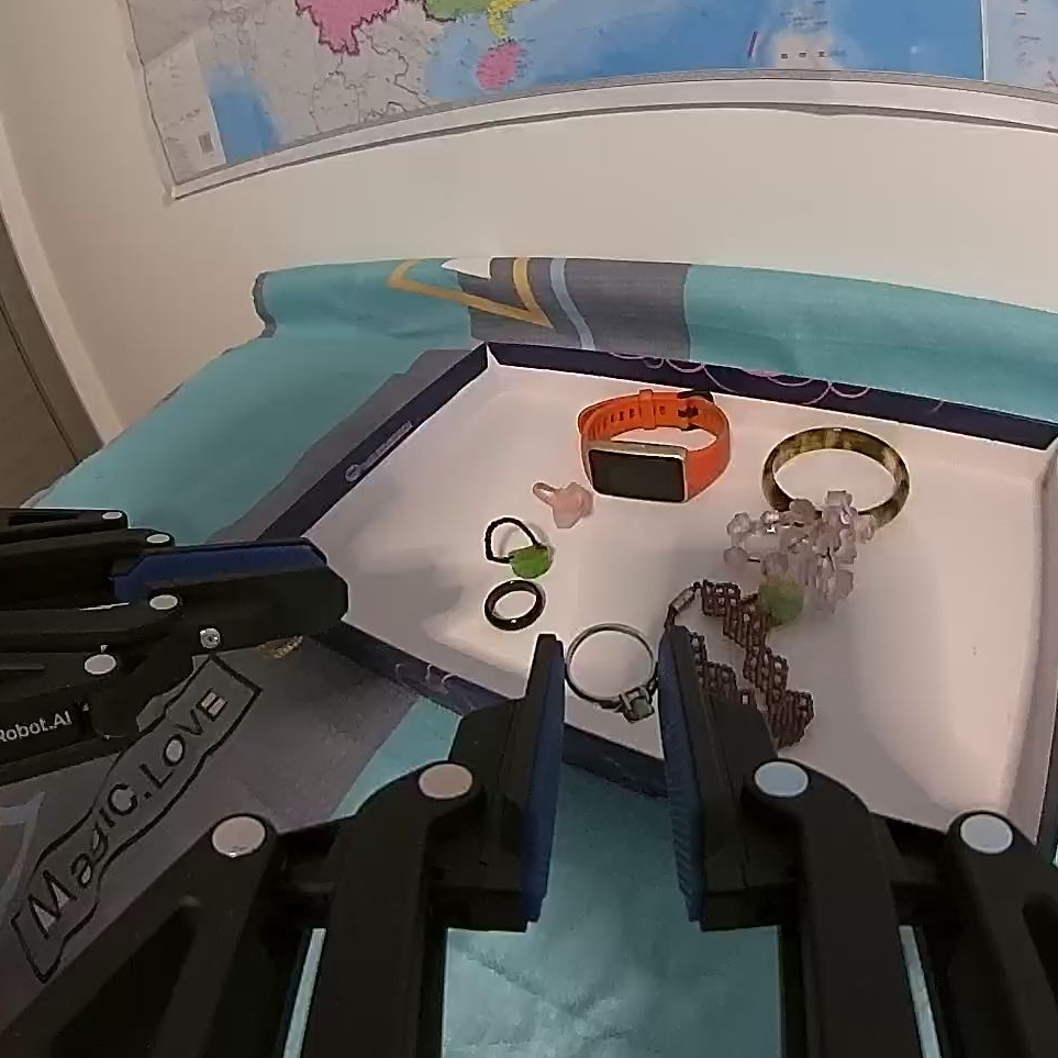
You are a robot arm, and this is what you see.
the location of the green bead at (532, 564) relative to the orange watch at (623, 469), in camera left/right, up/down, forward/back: 3.5 centimetres to the left, 3.7 centimetres down and 2.1 centimetres back
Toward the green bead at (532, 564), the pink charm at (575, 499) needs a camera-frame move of 1.5 centimetres to the left, 2.5 centimetres down and 2.2 centimetres back.
